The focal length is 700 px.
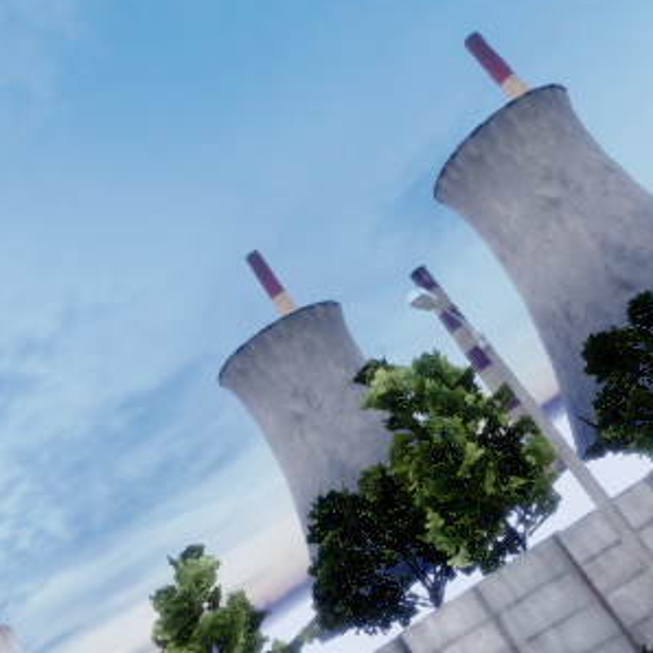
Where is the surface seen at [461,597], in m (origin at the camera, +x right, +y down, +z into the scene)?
(3.87, 7.58, 19.71)

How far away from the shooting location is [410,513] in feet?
80.9

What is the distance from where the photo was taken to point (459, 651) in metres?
19.8

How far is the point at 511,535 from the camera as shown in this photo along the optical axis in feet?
64.8

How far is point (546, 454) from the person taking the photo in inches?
891

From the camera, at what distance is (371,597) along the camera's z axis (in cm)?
2575

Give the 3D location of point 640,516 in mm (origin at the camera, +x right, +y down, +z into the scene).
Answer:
(7893, 4714, 17075)

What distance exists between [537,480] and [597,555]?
4418mm

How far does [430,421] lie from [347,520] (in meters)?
7.00

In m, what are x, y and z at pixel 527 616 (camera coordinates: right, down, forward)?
(5.48, 7.80, 18.78)

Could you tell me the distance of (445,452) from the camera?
2301cm

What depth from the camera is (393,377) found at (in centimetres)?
2261

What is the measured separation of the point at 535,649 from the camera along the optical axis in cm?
1868

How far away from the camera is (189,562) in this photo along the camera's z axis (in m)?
27.8
